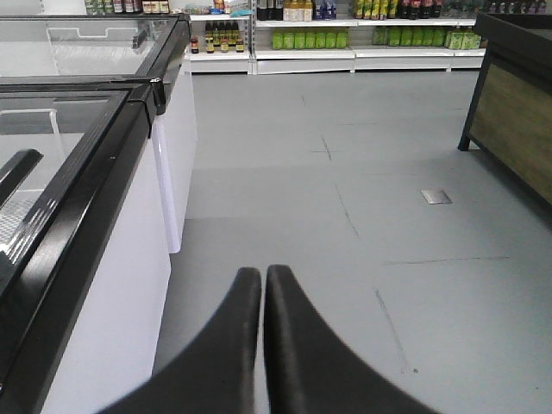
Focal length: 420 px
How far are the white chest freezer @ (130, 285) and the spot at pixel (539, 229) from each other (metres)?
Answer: around 1.787 m
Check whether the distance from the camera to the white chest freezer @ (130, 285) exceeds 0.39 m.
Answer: yes
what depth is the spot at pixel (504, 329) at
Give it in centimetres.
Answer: around 138.4 cm
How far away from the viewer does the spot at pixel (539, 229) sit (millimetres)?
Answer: around 1839 mm
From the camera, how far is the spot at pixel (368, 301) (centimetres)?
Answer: around 148.3 cm
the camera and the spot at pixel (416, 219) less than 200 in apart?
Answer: yes
